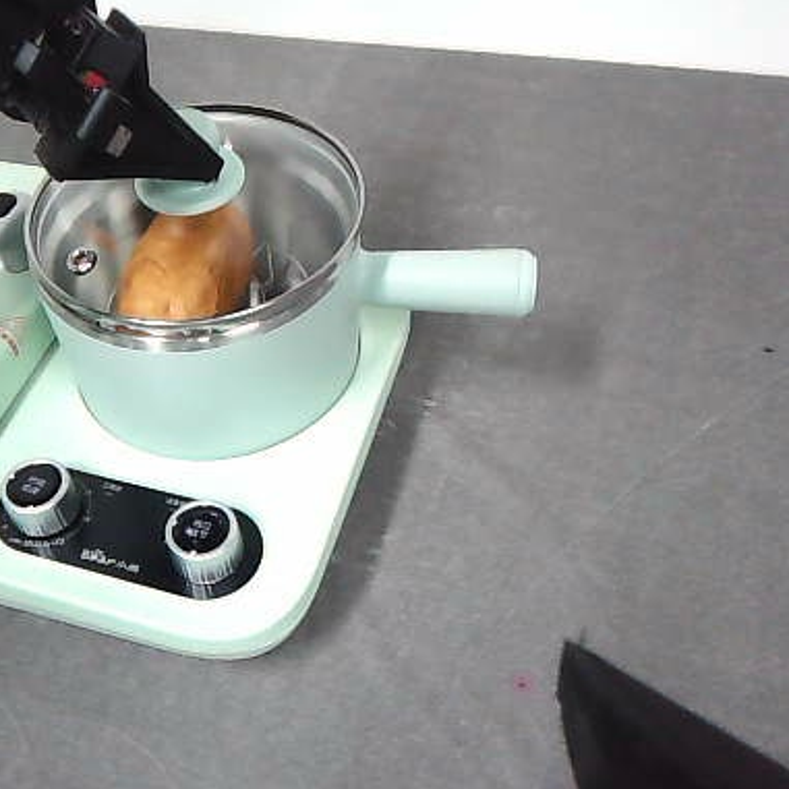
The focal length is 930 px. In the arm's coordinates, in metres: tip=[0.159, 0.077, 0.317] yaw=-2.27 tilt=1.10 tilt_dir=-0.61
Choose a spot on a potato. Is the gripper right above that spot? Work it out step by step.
Potato: at (189, 264)
Spot straight below the gripper: below the image
Gap right in the image ≈ -0.061 m
Gap up in the image ≈ 0.291 m
Image right, in the arm's axes = (cos(yaw), sin(yaw)) = (cos(-2.27), sin(-2.27)) = (-0.644, -0.765)
Image up, in the arm's axes = (-sin(yaw), cos(yaw)) = (0.765, -0.644)
Move = gap right × image right + gap up × image up = -0.061 × (-0.644, -0.765) + 0.291 × (0.765, -0.644) = (0.262, -0.141) m
Target = tip + move = (0.159, 0.077) + (0.262, -0.141) = (0.421, -0.064) m
Length of the move = √(0.262² + (-0.141)²) = 0.298 m
Lined up (within 0.02 m)? 0.298 ≥ 0.02, so no
